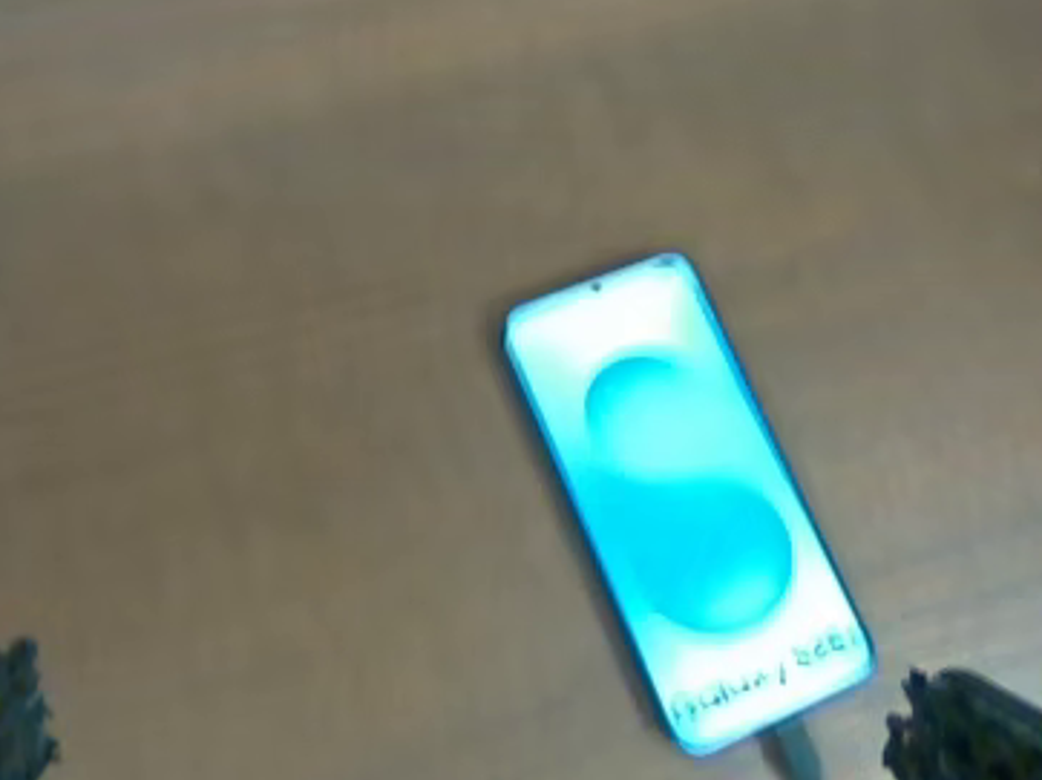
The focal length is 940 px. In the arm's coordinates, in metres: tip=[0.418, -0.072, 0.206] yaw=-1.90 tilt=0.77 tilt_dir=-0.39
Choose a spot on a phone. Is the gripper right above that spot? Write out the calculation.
Phone: pixel (726, 585)
Where the gripper would land: (443, 692)
Offset right in the image: about 0.092 m
Offset up in the image: about 0.034 m
Image right, in the arm's axes = (cos(yaw), sin(yaw)) = (cos(-1.90), sin(-1.90)) = (-0.323, -0.946)
Image up, in the arm's axes = (-sin(yaw), cos(yaw)) = (0.946, -0.323)
Move = offset right * image right + offset up * image up = 0.092 * (-0.323, -0.946) + 0.034 * (0.946, -0.323) = (0.002, -0.098) m
Target = tip + move = (0.418, -0.072) + (0.002, -0.098) = (0.420, -0.170) m
Distance to move = sqrt(0.002^2 + (-0.098)^2) = 0.098 m
Lined up (within 0.02 m)? 0.098 >= 0.02, so no
